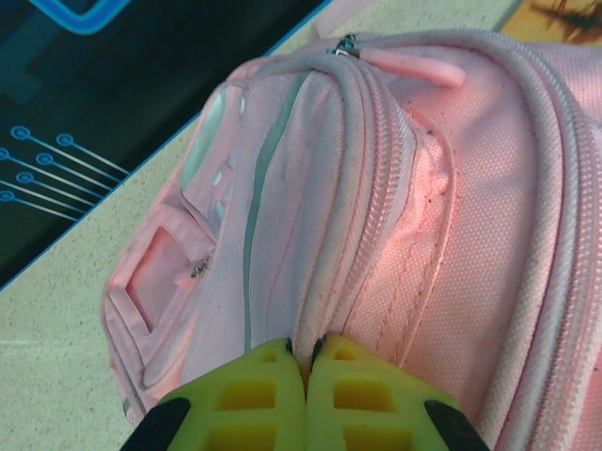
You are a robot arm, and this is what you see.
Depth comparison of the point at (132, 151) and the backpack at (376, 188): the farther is the point at (132, 151).
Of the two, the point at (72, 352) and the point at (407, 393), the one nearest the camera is the point at (407, 393).
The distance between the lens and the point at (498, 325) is 9 centimeters.
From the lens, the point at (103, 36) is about 38 centimeters away.
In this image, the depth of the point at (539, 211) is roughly 9 centimeters.
